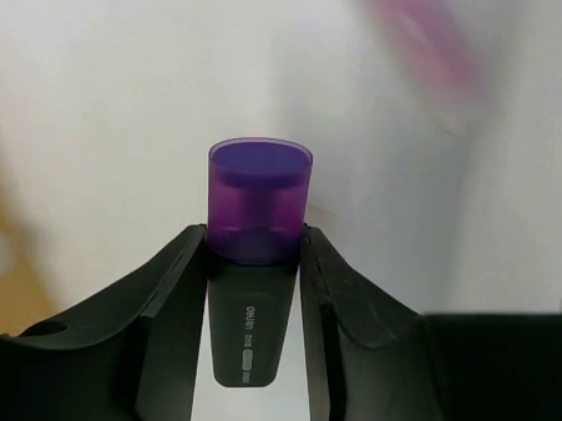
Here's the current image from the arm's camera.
Input: The purple-capped marker closer than 19 mm to the fingertips?
Output: No
